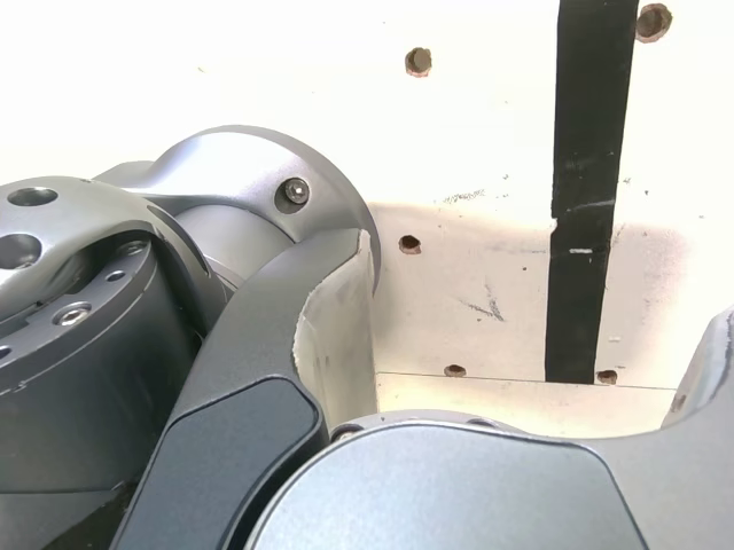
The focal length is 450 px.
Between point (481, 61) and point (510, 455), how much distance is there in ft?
0.40

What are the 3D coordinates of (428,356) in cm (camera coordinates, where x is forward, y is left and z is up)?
(21.1, -3.1, -3.8)

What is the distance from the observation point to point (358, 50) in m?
0.14

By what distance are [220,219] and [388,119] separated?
2.61 inches

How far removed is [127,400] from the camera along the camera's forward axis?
84 millimetres

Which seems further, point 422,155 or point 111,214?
point 422,155

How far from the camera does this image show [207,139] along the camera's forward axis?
16.2cm

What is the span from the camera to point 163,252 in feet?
0.30

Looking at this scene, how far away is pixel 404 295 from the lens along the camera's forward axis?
0.637ft

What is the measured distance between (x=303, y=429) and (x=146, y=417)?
0.136 feet

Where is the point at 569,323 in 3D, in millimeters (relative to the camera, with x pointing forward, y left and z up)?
(182, -84, -20)

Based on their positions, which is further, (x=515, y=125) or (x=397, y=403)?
(x=397, y=403)

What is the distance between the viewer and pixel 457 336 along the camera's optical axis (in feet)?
0.66

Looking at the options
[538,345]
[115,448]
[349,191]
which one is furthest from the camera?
[538,345]

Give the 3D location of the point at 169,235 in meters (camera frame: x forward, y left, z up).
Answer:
(0.095, 0.041, 0.009)

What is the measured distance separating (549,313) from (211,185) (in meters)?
0.14

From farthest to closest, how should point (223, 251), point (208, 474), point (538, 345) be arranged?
point (538, 345)
point (223, 251)
point (208, 474)

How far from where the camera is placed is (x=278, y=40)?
0.15 metres

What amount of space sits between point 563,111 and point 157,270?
12.6cm

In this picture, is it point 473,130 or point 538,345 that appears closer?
point 473,130

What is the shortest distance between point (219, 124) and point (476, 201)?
101 mm

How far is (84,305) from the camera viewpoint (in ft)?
0.26

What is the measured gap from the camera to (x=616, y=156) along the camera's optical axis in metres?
0.14
